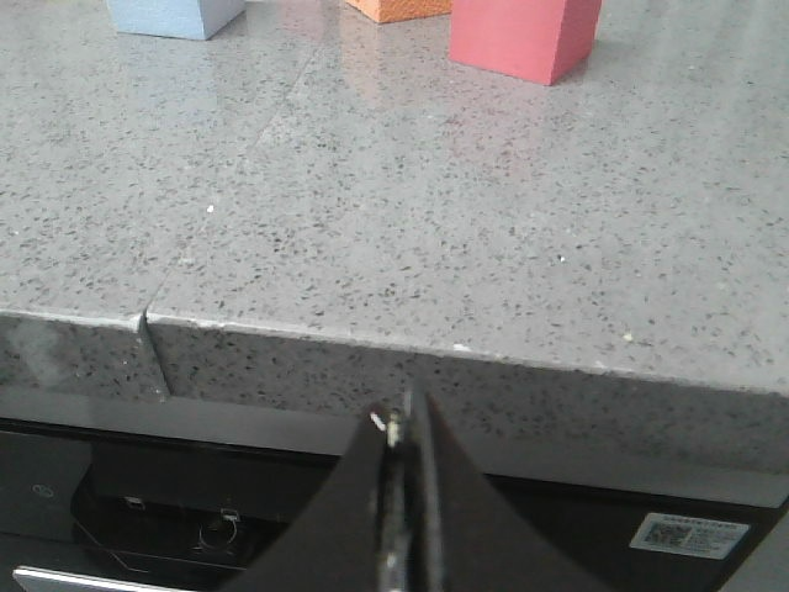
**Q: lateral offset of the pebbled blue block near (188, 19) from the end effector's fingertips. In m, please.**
Left 0.122 m

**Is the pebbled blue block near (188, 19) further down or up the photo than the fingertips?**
Up

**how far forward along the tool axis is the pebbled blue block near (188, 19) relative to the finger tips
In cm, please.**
28.5 cm

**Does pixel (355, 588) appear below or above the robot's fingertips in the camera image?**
Below

